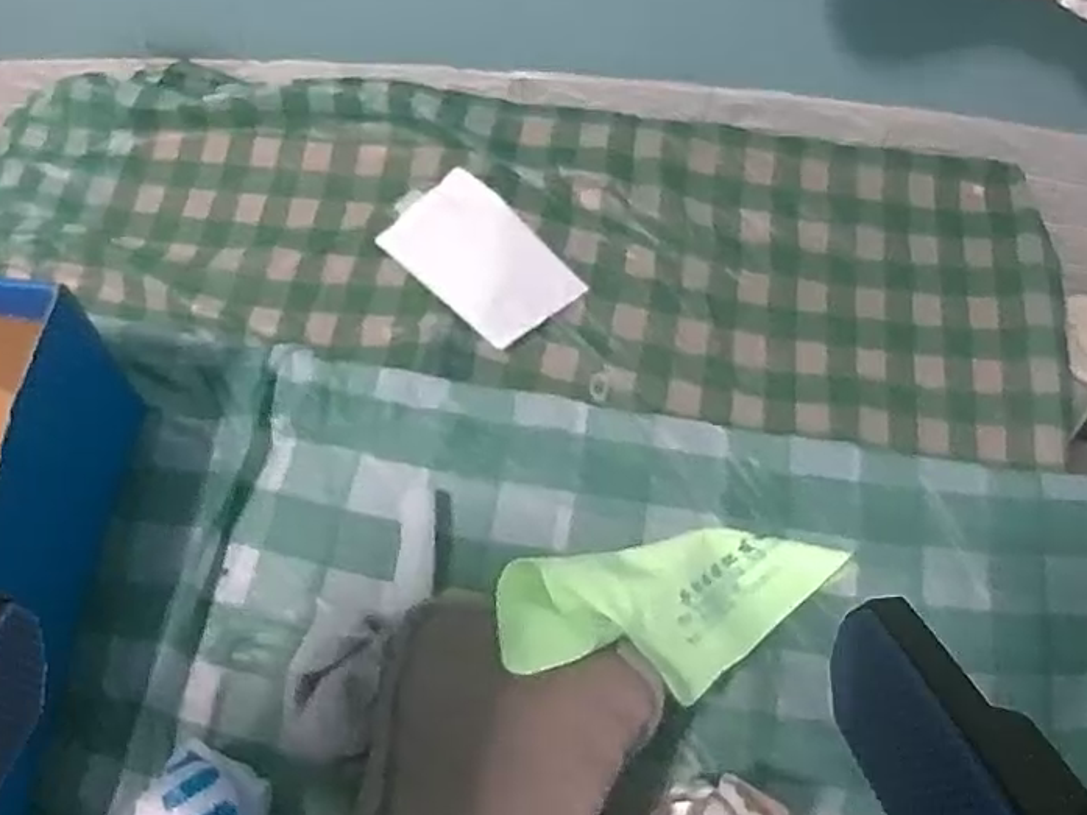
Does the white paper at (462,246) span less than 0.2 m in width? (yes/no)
yes
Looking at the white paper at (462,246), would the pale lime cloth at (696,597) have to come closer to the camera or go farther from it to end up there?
farther
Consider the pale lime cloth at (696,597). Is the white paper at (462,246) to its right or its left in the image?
left
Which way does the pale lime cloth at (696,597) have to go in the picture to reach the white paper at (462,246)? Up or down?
up
